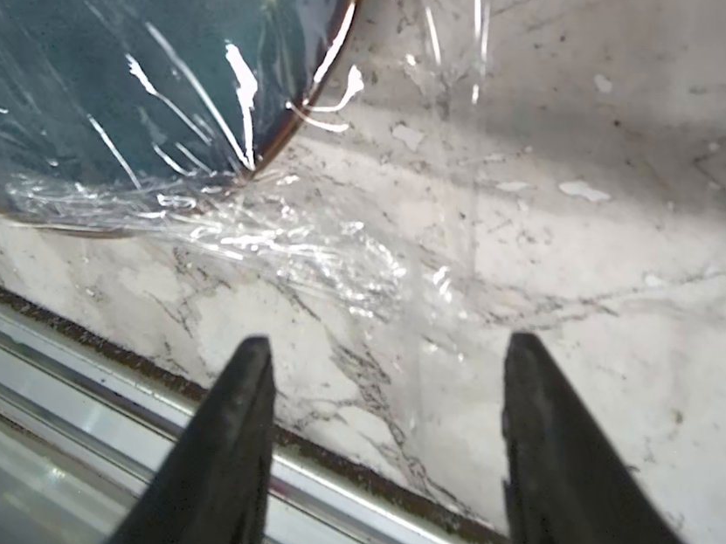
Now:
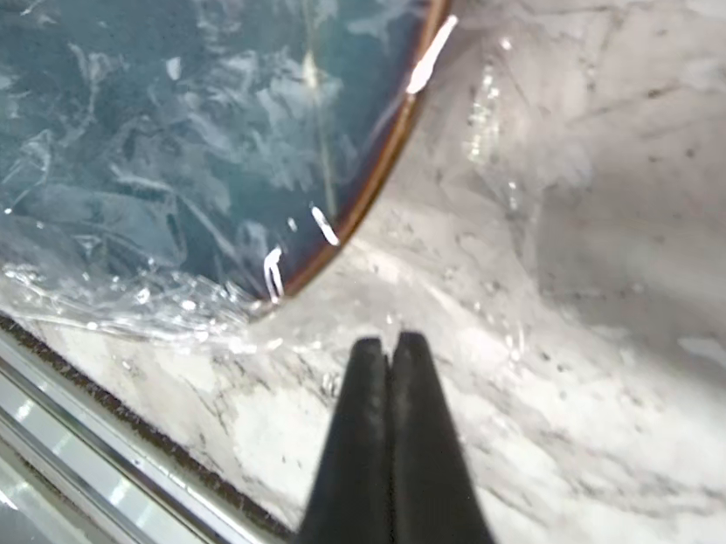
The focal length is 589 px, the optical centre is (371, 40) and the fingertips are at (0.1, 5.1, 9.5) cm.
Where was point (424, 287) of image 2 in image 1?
[365, 175]
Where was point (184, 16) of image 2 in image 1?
out of view
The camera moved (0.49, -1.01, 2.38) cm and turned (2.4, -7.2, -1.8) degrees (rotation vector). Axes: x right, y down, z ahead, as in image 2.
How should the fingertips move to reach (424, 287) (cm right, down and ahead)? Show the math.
Same point in image 1: (365, 175)
Lens distortion: small
With the camera's turn undone = (365, 175) rotated by (-2.4, 7.2, 1.8) degrees = (435, 203)
Disparity in y = 203 - 287 = -84 px
Pixels from centre = 203 - 40 = 163 px
Depth = (focal length * move down - pixels from centre * move ahead) / disparity = (589 * (-1.01) - 163 * 2.38) / (-84) = (-594.89 - 387.94) / (-84) = -982.83 / (-84) = 11.7 cm
Right of the camera ~ 1.1 cm
Down from the camera ~ 4.6 cm
From the fingertips = (right, down, depth) - fingertips = (1.1, 4.6, 11.7) - (0.1, 5.1, 9.5) = (1.0, -0.5, 2.2) cm
Would the fingertips close on that exact spot? no
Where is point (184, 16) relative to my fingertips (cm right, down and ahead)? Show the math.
Same point in image 1: out of view, so can't triangulate
Depth ~ 11.5 cm
Right of the camera = (x - centre x) * depth / focal length = (184 - 371) * 11.5 / 589 = -3.7 cm
Down from the camera = (y - centre y) * depth / focal length = (16 - 40) * 11.5 / 589 = -0.5 cm
From the fingertips = (right, down, depth) - fingertips = (-3.7, -0.5, 11.5) - (0.1, 5.1, 9.5) = (-3.8, -5.6, 2.0) cm
Would the fingertips close on that exact spot? no
